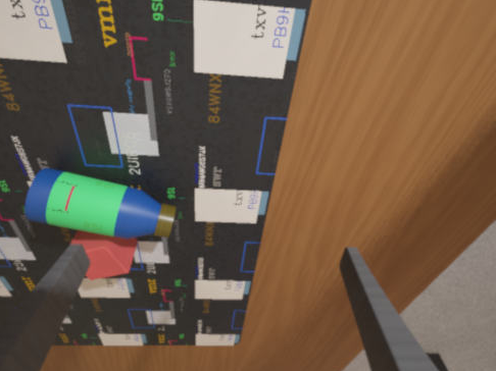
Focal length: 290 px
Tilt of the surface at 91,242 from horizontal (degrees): 90 degrees
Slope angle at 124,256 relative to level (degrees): 90 degrees
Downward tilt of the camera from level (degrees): 51 degrees
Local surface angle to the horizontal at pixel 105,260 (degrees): 0 degrees
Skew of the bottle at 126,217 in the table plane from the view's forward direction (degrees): 64 degrees
